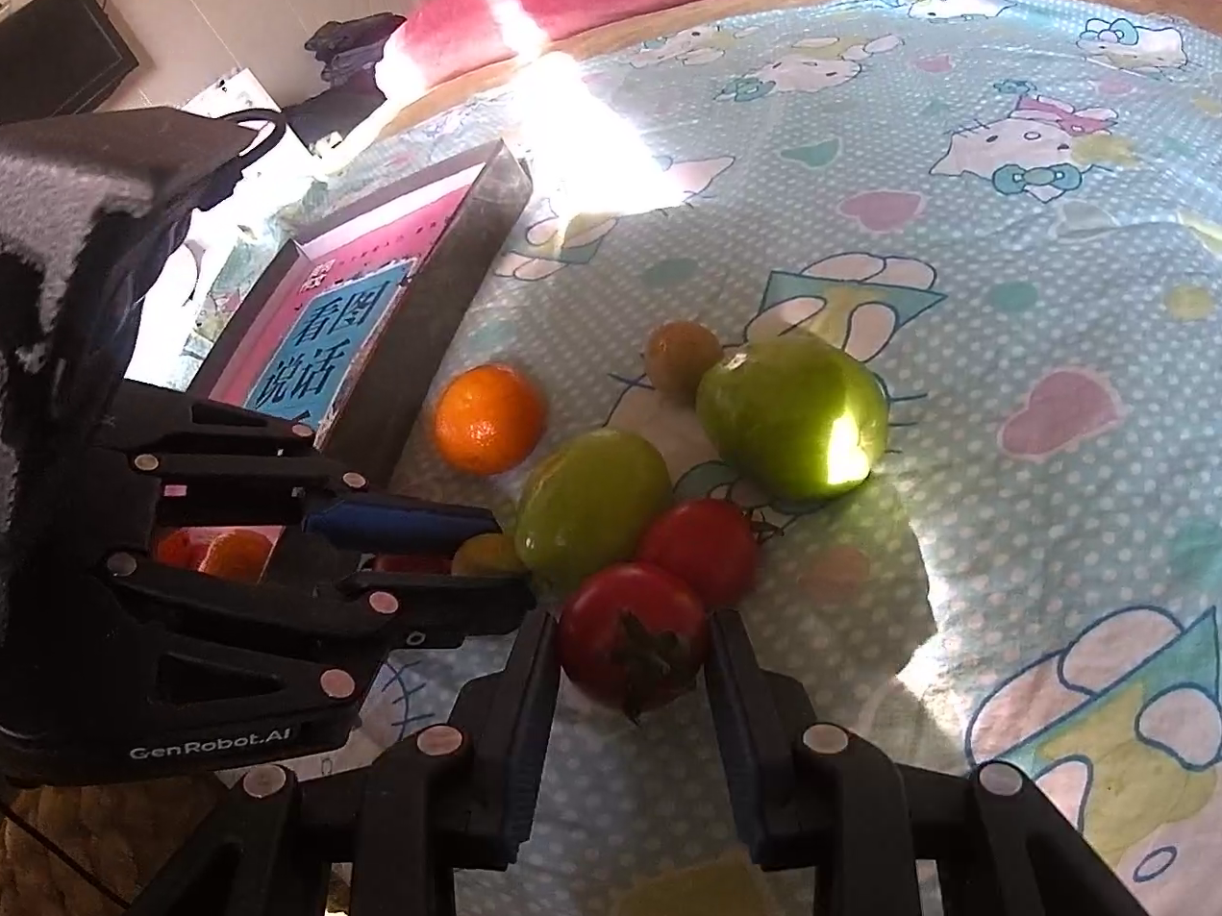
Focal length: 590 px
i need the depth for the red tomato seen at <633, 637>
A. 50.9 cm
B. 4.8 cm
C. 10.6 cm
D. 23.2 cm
C
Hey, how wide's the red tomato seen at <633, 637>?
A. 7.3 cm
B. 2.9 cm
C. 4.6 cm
B
